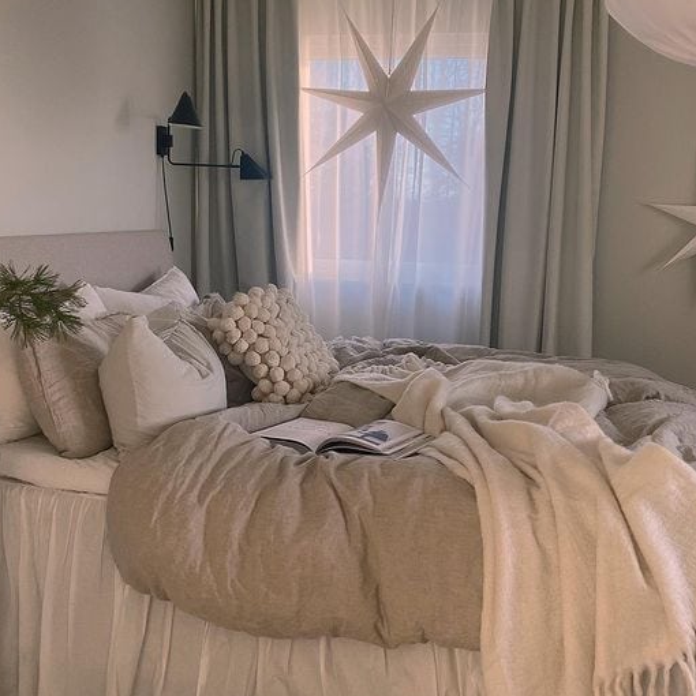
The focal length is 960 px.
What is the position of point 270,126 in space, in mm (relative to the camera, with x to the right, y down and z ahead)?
(-352, -1014, 4333)

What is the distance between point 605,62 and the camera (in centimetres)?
407

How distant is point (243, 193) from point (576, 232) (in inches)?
59.7

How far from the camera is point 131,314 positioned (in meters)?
2.83

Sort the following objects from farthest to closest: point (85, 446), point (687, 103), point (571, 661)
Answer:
point (687, 103), point (85, 446), point (571, 661)

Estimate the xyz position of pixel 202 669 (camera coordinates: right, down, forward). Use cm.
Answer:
(-32, 71, 214)

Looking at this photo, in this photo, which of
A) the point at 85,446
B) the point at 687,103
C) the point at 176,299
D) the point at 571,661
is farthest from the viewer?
the point at 687,103

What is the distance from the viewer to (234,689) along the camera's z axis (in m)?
2.14

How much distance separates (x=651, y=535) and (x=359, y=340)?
6.50ft

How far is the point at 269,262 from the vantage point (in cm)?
446

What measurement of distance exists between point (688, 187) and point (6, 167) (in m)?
2.87

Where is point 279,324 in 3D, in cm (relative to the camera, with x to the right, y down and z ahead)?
(-21, -7, 289)

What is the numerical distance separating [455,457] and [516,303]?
7.33ft

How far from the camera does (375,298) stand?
442cm

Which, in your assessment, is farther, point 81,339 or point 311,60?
point 311,60

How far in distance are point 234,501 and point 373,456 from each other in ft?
1.18

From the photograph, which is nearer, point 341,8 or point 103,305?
point 103,305

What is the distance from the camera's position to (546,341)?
4.23 m

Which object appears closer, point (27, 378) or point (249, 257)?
point (27, 378)

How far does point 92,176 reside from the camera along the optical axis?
3450 mm

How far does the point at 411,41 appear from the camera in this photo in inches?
167

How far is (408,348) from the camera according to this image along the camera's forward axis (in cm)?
350

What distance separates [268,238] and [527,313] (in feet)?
4.05
